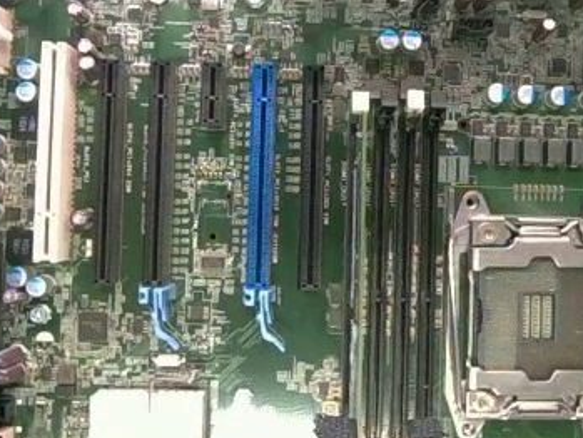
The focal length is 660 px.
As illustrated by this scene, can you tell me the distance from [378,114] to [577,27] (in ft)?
0.311

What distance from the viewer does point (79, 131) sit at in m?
0.275

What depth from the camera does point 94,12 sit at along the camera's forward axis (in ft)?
0.904

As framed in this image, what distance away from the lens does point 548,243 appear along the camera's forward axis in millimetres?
263

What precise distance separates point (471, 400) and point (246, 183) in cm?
12.8

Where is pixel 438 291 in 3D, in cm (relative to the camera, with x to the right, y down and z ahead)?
(6.1, 3.0, 27.0)

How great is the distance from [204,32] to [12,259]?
0.394 ft

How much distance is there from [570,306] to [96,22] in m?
0.230

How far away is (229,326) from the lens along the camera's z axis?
275mm

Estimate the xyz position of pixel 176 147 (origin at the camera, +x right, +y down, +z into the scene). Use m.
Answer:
(-0.047, -0.029, 0.275)

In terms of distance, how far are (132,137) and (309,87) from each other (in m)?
0.075

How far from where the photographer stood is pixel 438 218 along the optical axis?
0.270m

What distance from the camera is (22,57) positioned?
27.6 centimetres

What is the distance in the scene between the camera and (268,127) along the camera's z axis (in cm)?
26.8

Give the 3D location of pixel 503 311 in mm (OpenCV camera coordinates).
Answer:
(88, 38, 268)

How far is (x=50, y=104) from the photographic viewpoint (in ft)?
0.864

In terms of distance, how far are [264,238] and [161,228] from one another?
1.63 inches

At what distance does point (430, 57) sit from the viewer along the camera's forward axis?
27.1 centimetres
